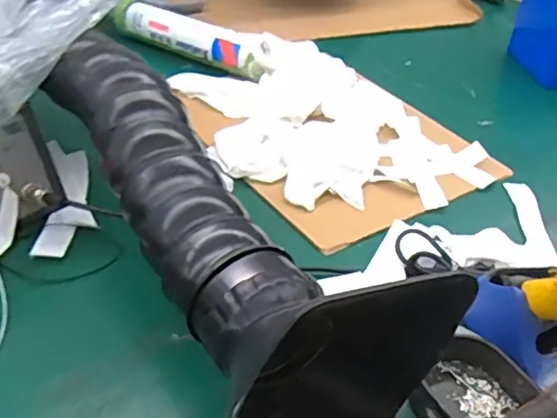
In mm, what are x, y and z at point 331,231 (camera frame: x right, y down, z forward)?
(53, 21, 577)

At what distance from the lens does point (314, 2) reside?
1.06m

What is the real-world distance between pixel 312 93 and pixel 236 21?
11.29 inches

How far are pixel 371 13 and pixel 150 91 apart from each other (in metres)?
0.66

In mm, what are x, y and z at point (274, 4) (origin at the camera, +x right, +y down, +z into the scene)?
(1, -335, 1036)

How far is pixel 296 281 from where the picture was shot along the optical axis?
1.218ft

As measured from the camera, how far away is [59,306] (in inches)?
19.94

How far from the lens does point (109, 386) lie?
17.82 inches

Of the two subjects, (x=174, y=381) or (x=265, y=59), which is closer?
(x=174, y=381)

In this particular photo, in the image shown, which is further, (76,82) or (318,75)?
(318,75)

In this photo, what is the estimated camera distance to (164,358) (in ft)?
1.57

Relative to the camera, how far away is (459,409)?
0.41 metres

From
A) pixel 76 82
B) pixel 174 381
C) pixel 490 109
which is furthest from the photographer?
pixel 490 109

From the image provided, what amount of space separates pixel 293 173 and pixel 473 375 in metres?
0.28

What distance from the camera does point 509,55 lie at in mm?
914

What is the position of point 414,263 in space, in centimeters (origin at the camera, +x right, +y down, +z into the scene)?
(12.1, 4.8, 52.5)

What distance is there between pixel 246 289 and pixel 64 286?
222 millimetres

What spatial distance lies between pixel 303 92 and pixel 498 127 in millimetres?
249

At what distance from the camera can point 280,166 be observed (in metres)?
0.64

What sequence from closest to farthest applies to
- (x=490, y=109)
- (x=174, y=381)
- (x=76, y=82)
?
(x=174, y=381) → (x=76, y=82) → (x=490, y=109)

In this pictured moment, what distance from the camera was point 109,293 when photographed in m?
0.52

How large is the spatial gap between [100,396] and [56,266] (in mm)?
139

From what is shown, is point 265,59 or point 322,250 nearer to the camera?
point 322,250
